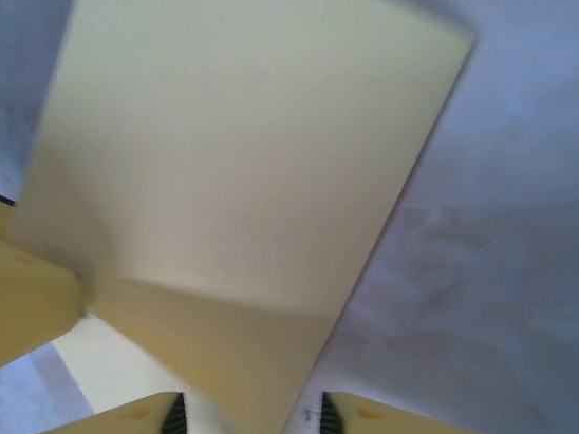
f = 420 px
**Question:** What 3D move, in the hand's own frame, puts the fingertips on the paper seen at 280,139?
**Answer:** Right 0.3 in, up 2.0 in and forward 2.1 in

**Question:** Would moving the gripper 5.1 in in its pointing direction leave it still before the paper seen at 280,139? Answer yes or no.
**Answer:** No

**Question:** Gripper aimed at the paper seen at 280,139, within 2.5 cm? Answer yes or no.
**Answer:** No

